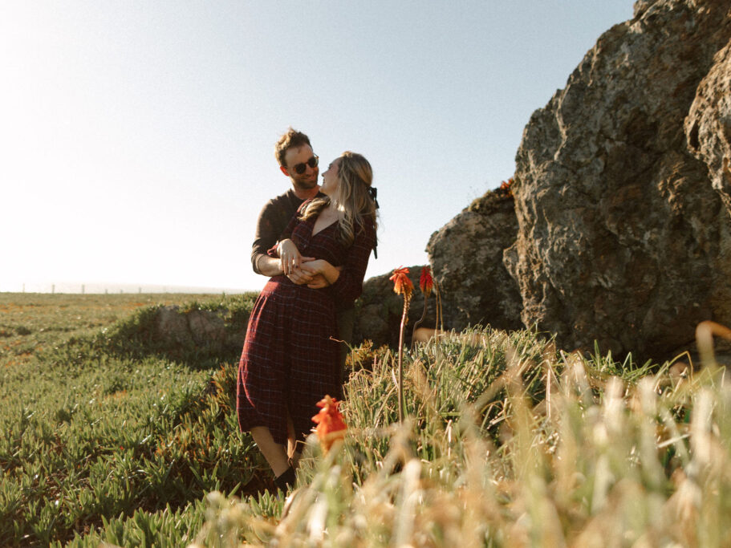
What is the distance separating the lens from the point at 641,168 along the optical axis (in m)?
3.52

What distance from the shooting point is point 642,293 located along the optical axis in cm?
357

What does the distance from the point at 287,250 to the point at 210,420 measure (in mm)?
2191

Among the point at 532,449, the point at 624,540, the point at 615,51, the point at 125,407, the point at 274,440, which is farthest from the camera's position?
the point at 125,407

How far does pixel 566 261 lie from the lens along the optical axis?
12.7 ft

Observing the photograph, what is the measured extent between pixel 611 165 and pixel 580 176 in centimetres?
23

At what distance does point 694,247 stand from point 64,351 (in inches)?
383

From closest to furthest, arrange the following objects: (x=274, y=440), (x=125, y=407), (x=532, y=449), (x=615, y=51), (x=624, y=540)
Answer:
1. (x=624, y=540)
2. (x=532, y=449)
3. (x=274, y=440)
4. (x=615, y=51)
5. (x=125, y=407)

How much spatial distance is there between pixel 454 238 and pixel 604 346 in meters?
2.17

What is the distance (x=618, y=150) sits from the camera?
11.9 ft

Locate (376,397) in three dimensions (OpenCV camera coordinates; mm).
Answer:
(50, 560, 2087)

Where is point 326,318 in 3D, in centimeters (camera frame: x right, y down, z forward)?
(-27, 31, 318)

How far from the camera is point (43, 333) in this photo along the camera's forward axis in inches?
518

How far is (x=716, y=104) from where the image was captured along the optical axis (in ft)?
8.61

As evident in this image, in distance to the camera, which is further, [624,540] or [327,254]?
[327,254]

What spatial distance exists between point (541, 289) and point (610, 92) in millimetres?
1742

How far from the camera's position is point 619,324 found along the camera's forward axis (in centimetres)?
372

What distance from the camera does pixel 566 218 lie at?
151 inches

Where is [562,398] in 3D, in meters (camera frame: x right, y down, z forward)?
(0.45, 0.28, 1.05)

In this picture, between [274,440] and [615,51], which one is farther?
[615,51]

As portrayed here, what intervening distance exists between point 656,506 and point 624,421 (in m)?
0.30

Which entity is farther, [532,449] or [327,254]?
[327,254]

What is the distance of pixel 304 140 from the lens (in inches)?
146
